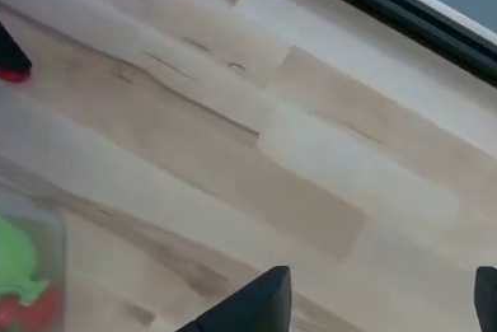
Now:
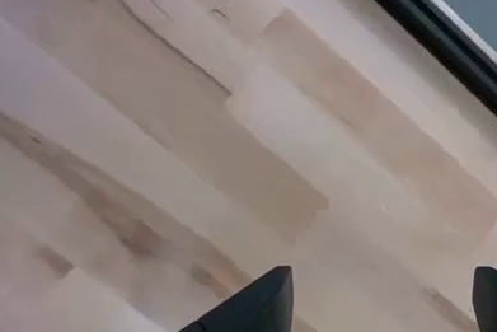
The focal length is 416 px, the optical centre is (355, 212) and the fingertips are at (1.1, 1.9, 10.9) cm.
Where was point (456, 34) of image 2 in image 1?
[460, 32]
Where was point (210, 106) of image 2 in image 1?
[244, 151]
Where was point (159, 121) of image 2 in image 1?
[203, 174]
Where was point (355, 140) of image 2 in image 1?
[380, 152]
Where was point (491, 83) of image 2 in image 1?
out of view
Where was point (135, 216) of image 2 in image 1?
[197, 262]
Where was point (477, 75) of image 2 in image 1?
[488, 65]
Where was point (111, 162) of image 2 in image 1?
[169, 218]
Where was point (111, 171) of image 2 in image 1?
[171, 226]
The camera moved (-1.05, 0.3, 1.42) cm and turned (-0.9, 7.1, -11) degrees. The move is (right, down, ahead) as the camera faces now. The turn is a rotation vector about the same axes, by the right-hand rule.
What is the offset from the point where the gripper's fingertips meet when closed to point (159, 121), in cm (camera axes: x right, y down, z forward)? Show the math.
Same point in image 1: (203, 174)
Lens distortion: small
With the camera's turn undone = (203, 174) rotated by (0.9, -7.1, 11) degrees = (153, 130)
Shift in y = 130 - 121 = 9 px, too small to triangulate
Estimated depth ≈ 26.6 cm
Right of the camera ≈ -12.7 cm
Down from the camera ≈ -5.8 cm
From the fingertips = (right, down, depth) - fingertips = (-12.7, -5.8, 26.6) - (1.1, 1.9, 10.9) = (-13.8, -7.7, 15.7) cm
Is that point where the fingertips would close? no
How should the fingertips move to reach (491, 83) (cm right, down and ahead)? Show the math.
Same point in image 1: out of view, so can't triangulate
Estimated depth ≈ 31.4 cm
Right of the camera = (x - centre x) * depth / focal length = (491 - 355) * 31.4 / 416 = 10.3 cm
Down from the camera = (y - centre y) * depth / focal length = (83 - 212) * 31.4 / 416 = -9.7 cm
From the fingertips = (right, down, depth) - fingertips = (10.3, -9.7, 31.4) - (1.1, 1.9, 10.9) = (9.2, -11.6, 20.5) cm
Is that point where the fingertips would close? no
